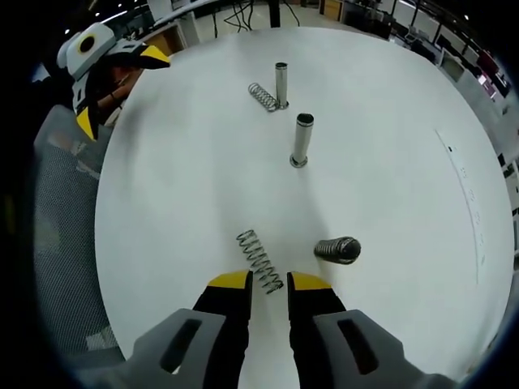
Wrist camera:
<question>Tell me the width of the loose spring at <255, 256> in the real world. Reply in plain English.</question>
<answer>1.7 centimetres, roughly.</answer>
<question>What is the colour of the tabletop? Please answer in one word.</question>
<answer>White</answer>
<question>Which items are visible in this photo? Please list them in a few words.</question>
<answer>Springs, metal pins, table, mesh chair, grippers</answer>
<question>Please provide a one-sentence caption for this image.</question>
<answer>A gripper with yellow-tipped fingers is positioned above a table bearing metal springs and cylindrical pins.</answer>
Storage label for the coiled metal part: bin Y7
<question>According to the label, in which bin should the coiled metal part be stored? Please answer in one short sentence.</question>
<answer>The coiled metal part should be stored in bin Y7.</answer>
